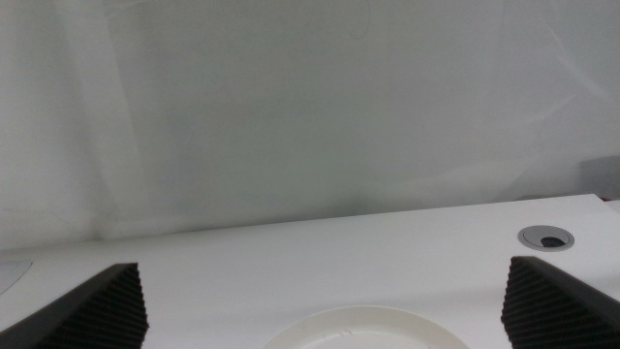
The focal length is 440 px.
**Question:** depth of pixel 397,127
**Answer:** Pixel 397,127 is at a depth of 595mm.

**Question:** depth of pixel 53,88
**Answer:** Pixel 53,88 is at a depth of 565mm.

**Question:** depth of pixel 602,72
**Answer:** Pixel 602,72 is at a depth of 580mm.

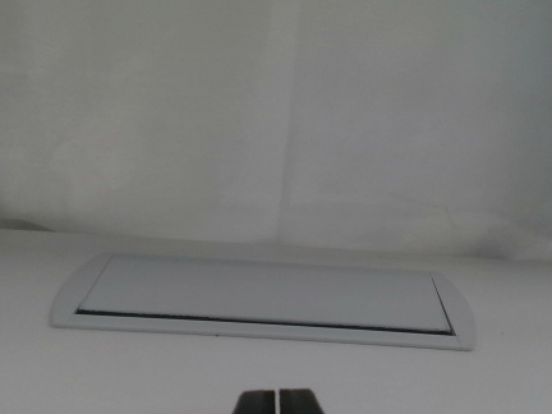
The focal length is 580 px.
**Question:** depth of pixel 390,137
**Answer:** Pixel 390,137 is at a depth of 528mm.

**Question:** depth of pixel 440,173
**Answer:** Pixel 440,173 is at a depth of 542mm.

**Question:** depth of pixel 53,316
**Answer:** Pixel 53,316 is at a depth of 443mm.

